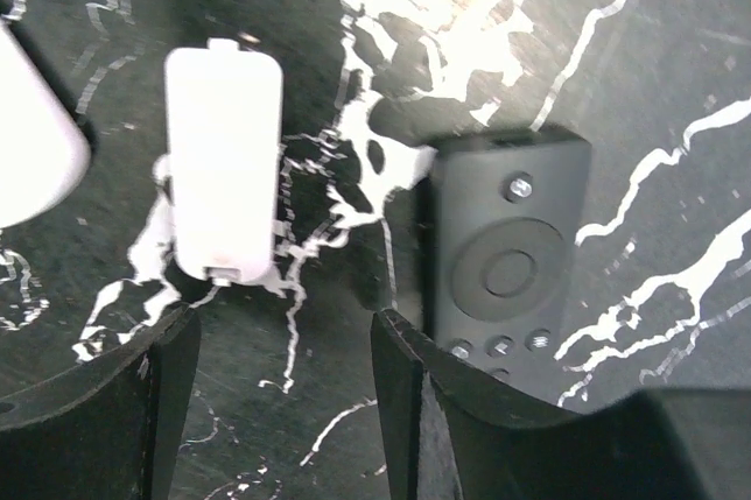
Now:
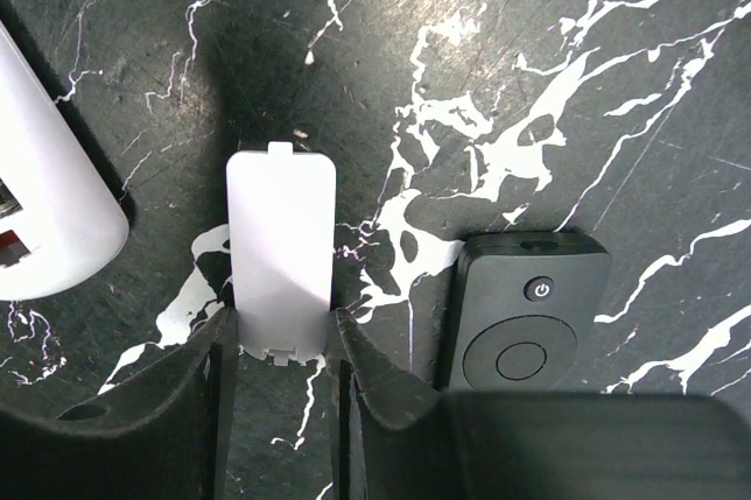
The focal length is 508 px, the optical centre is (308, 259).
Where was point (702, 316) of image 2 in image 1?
[707, 221]
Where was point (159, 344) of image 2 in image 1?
[134, 280]
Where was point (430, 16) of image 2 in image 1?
out of view
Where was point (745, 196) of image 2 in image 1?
[740, 74]
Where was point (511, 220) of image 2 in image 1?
[483, 122]
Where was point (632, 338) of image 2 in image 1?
[632, 252]
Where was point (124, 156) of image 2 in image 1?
[77, 76]
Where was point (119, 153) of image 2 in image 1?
[72, 73]
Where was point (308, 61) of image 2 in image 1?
out of view
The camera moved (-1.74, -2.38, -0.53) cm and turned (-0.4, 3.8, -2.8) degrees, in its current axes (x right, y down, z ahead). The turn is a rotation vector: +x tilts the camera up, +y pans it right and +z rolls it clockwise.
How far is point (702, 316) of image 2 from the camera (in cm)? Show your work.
In image 1: (707, 221)
Lens distortion: small
With the camera's turn undone = (707, 221) rotated by (0.4, -3.8, 2.8) degrees = (657, 237)
Parallax in y = 237 - 316 = -79 px
Pixels from centre = 237 - 259 = -22 px
Depth = (focal length × move down - pixels from centre × move ahead) / parallax = (508 × (-2.38) - (-22) × (-0.53)) / (-79) = (-1209.04 - 11.66) / (-79) = -1220.7 / (-79) = 15.5 cm
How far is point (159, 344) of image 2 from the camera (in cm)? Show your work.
In image 1: (134, 280)
Lens distortion: small
With the camera's turn undone = (134, 280) rotated by (0.4, -3.8, 2.8) degrees = (95, 267)
Parallax in y = 267 - 344 = -77 px
Pixels from centre = 267 - 259 = 8 px
Depth = (focal length × move down - pixels from centre × move ahead) / parallax = (508 × (-2.38) - 8 × (-0.53)) / (-77) = (-1209.04 - (-4.24)) / (-77) = -1204.8 / (-77) = 15.6 cm
